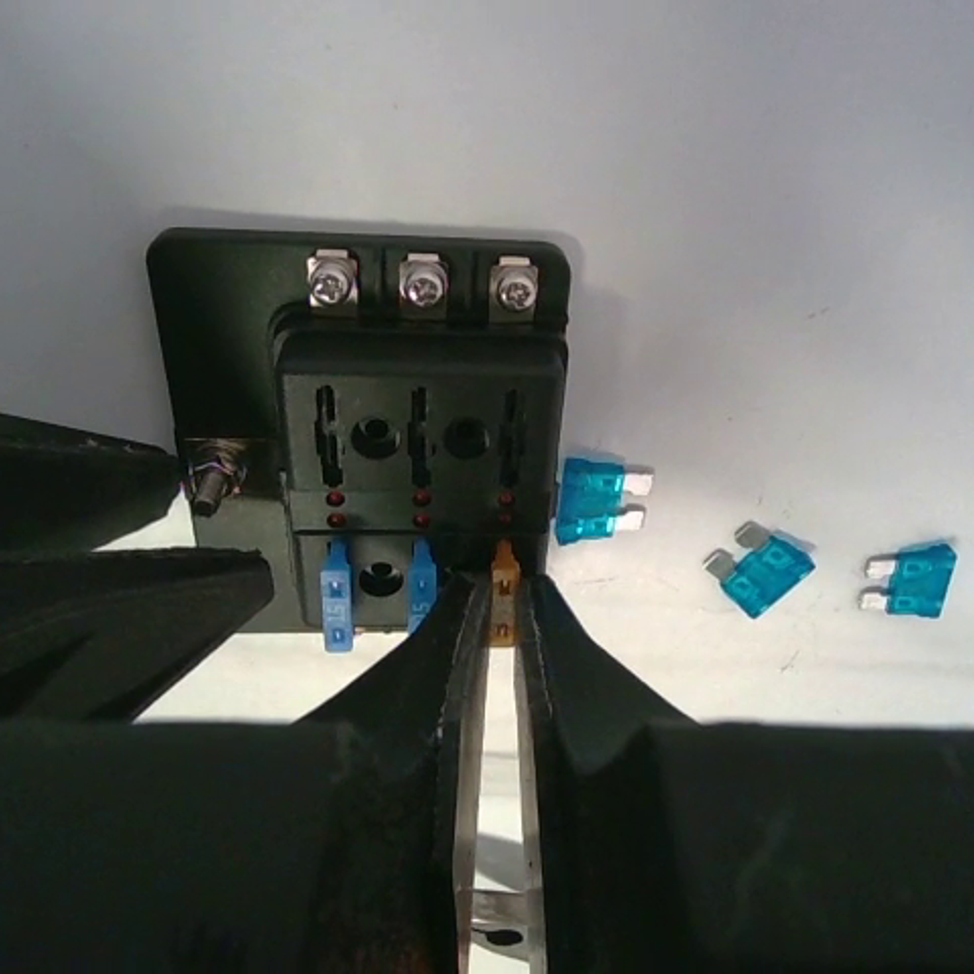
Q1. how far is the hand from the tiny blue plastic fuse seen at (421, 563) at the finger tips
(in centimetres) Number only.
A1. 1.5

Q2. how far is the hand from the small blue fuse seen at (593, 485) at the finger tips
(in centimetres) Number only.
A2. 3.0

